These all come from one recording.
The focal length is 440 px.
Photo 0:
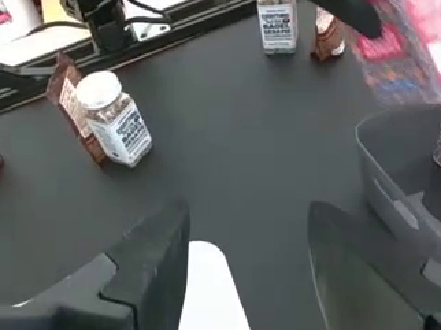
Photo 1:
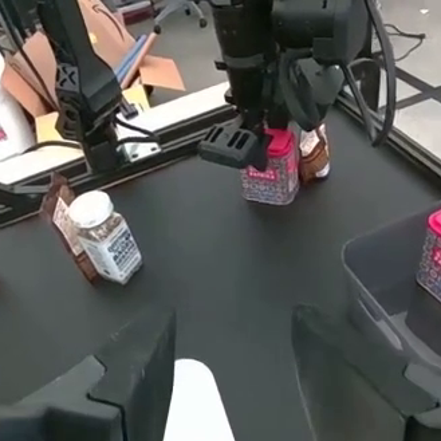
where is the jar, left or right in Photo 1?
left

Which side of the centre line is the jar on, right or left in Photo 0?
left

